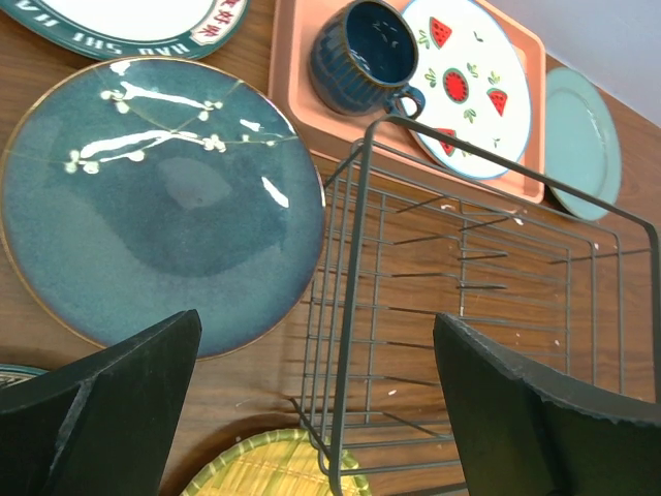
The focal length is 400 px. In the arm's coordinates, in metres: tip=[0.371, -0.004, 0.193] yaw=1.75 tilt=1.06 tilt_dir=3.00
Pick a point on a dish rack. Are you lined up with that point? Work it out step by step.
Dish rack: at (533, 274)
Where the gripper would land if it went straight down: (212, 311)
Offset right in the picture ≈ 0.406 m
Offset up in the picture ≈ 0.044 m
Picture right, in the arm's axes = (cos(yaw), sin(yaw)) = (cos(1.75), sin(1.75)) = (-0.178, 0.984)
Picture up, in the arm's axes = (-sin(yaw), cos(yaw)) = (-0.984, -0.178)
Move = offset right × picture right + offset up × picture up = 0.406 × (-0.178, 0.984) + 0.044 × (-0.984, -0.178) = (-0.116, 0.392) m
New position = tip + move = (0.371, -0.004) + (-0.116, 0.392) = (0.255, 0.388) m
Distance to move = √((-0.116)² + 0.392²) = 0.409 m
Lined up (within 0.02 m)? 0.409 ≥ 0.02, so no
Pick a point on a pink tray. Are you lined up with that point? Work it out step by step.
Pink tray: at (328, 133)
Where the gripper would land if it went straight down: (212, 311)
Offset right in the picture ≈ 0.086 m
Offset up in the picture ≈ 0.147 m
Picture right, in the arm's axes = (cos(yaw), sin(yaw)) = (cos(1.75), sin(1.75)) = (-0.178, 0.984)
Picture up, in the arm's axes = (-sin(yaw), cos(yaw)) = (-0.984, -0.178)
Move = offset right × picture right + offset up × picture up = 0.086 × (-0.178, 0.984) + 0.147 × (-0.984, -0.178) = (-0.160, 0.058) m
New position = tip + move = (0.371, -0.004) + (-0.160, 0.058) = (0.211, 0.054) m
Distance to move = √((-0.160)² + 0.058²) = 0.170 m
Lined up (within 0.02 m)? 0.170 ≥ 0.02, so no
